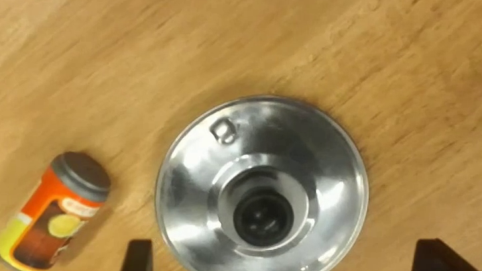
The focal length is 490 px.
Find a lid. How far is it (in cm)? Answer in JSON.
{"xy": [264, 181], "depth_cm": 19.6}
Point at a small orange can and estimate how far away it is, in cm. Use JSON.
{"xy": [69, 196], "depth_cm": 19.9}
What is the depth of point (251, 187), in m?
0.195
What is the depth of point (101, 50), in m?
0.206
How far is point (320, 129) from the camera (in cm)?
20.0
